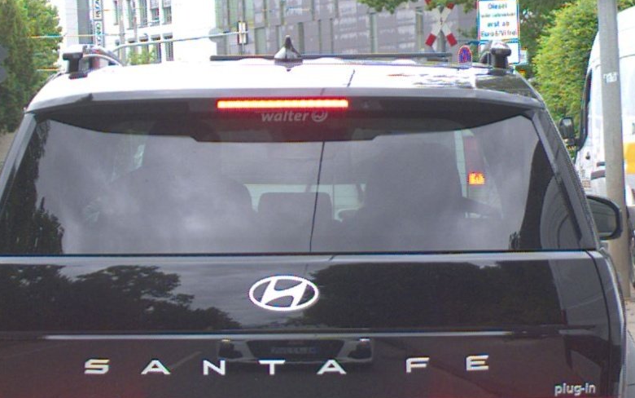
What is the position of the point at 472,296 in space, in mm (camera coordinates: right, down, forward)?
(370, 231, 6644)

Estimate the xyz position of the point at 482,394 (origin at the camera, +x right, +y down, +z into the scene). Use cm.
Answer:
(40, 47, 676)

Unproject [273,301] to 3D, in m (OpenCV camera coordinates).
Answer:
(-0.10, 0.24, 6.53)

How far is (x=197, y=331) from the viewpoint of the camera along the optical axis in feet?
21.9

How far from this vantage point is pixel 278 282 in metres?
6.75

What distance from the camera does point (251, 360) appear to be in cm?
654

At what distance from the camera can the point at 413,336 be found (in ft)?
21.7

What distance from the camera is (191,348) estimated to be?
6.66 metres

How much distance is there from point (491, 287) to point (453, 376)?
23 centimetres

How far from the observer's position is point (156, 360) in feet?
21.9

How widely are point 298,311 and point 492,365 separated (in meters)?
0.49

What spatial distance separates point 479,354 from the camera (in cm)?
667

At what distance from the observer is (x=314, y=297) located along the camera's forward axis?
21.7ft

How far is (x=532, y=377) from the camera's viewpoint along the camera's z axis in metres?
6.66
